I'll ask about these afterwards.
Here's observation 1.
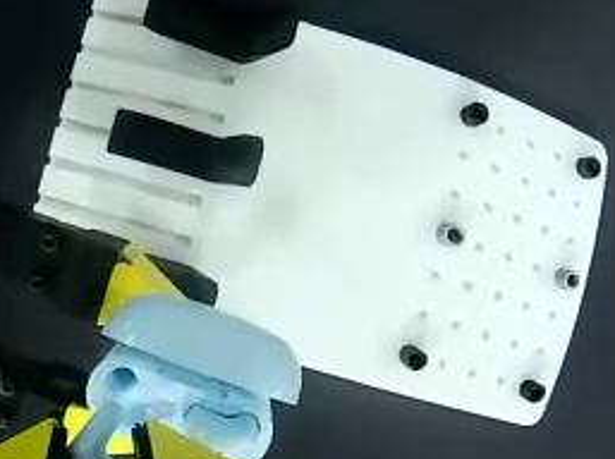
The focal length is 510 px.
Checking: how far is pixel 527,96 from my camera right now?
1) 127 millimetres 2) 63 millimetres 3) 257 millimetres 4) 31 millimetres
3)

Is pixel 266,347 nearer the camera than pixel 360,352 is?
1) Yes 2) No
1)

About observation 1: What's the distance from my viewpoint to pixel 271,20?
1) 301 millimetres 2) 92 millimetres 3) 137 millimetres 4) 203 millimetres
4)

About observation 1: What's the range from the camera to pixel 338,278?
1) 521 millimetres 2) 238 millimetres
2)

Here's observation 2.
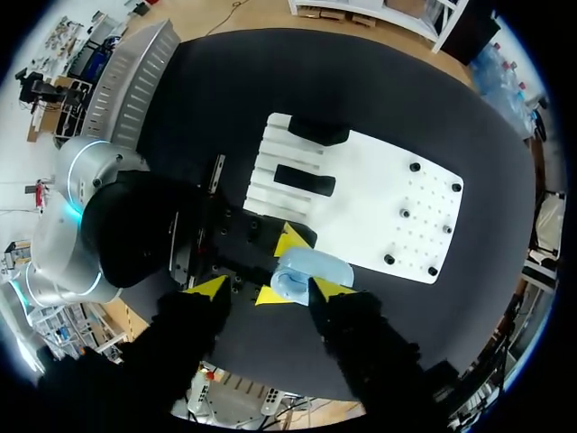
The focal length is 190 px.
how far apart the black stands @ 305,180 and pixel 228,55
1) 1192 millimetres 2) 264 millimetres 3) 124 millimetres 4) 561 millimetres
2)

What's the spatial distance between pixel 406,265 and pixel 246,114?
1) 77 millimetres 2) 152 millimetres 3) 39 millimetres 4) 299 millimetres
4)

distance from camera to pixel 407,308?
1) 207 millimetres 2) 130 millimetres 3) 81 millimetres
1)

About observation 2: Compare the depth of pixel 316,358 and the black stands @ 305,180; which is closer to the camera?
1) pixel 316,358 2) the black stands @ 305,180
2)

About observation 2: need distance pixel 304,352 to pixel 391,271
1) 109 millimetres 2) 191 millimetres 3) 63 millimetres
2)

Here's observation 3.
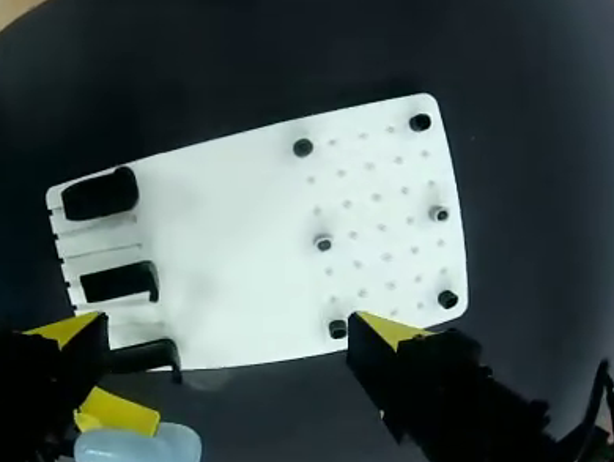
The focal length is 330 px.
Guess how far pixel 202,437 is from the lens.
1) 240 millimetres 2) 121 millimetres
1)

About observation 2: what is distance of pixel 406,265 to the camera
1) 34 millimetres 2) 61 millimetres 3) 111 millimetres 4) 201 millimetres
4)

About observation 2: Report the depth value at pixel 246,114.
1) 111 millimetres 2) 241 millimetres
2)

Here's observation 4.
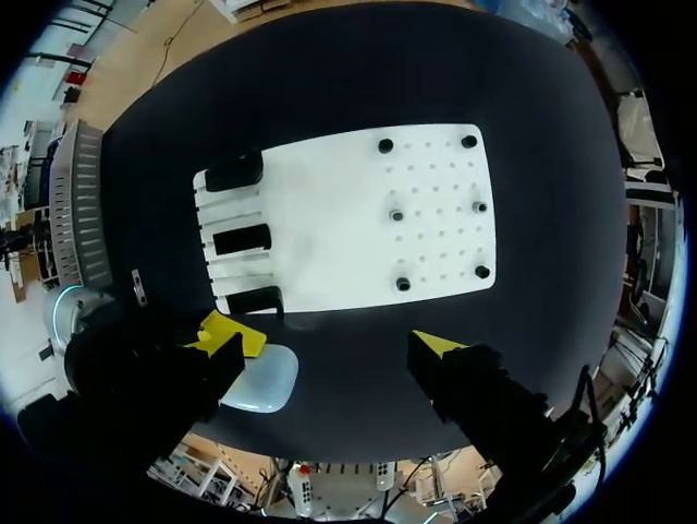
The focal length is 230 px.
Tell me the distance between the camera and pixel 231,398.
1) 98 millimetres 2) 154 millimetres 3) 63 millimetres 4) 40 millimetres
1)

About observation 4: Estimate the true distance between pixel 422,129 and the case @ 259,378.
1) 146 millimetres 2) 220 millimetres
2)

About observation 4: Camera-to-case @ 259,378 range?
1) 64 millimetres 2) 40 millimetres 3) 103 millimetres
3)

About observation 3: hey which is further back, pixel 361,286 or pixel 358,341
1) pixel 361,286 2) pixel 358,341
1)

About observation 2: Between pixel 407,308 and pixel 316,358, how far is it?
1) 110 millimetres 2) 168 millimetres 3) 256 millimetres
2)

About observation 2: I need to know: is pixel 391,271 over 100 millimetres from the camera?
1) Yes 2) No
1)

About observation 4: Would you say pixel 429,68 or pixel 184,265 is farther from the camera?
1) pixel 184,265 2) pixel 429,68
1)

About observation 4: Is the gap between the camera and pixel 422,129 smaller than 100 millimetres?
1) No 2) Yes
1)

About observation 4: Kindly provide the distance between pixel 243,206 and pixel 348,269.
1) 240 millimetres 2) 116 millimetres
2)

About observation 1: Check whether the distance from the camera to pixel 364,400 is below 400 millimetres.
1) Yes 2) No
1)

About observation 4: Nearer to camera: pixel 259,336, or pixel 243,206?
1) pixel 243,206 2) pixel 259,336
2)

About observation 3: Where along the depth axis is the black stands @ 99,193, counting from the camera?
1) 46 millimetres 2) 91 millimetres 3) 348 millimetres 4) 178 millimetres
4)

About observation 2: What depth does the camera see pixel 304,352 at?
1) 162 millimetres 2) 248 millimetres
2)

